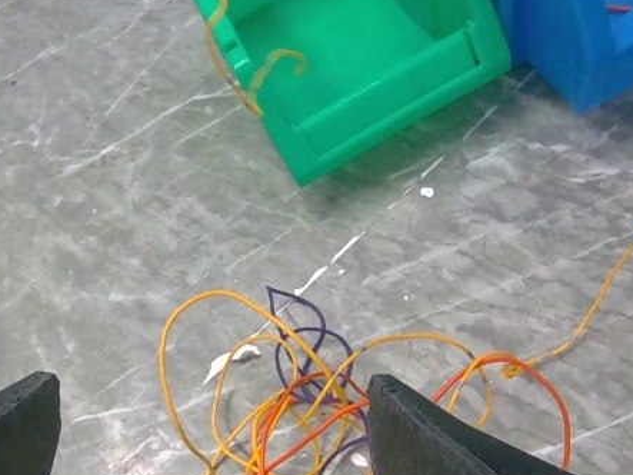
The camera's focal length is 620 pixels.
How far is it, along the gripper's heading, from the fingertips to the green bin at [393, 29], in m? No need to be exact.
0.29
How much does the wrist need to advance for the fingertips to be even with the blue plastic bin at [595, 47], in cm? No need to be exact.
17
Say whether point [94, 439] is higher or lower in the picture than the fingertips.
lower
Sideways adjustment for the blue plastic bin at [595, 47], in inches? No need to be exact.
6 right
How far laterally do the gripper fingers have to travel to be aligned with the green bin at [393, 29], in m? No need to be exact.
0.10 right
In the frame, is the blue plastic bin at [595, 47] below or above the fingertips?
above
